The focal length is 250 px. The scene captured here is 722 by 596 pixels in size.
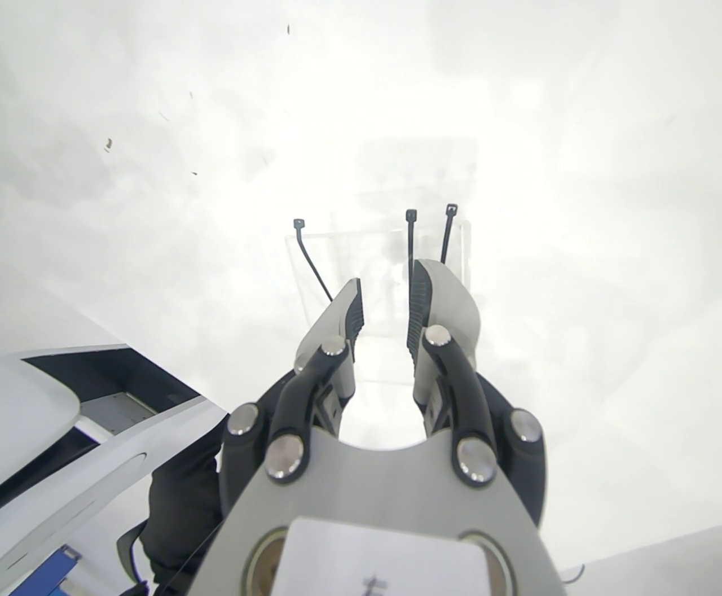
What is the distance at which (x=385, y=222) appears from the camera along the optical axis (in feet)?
0.515

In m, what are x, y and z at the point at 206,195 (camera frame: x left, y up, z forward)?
(0.128, 0.060, 0.182)

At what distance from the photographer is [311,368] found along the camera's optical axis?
0.082m

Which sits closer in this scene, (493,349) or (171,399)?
(493,349)

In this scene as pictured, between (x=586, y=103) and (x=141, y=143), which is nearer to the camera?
(x=586, y=103)

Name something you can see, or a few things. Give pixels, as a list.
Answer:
- clear plastic holder (372, 254)

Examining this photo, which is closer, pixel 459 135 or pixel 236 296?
pixel 459 135

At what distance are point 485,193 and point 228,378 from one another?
0.929 feet

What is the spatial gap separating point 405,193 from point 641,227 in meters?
0.120

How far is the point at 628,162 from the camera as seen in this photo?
11.8 centimetres

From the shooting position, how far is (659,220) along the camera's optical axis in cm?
12.3

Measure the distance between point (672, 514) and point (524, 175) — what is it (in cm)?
26.5

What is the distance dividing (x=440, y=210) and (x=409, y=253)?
0.031m

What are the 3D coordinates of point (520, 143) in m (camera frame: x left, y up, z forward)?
(-0.069, 0.068, 0.126)

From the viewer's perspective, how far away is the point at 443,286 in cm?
10.2

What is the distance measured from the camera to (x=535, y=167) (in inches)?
5.03

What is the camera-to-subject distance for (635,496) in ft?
0.591

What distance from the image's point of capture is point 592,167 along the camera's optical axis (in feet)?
0.400
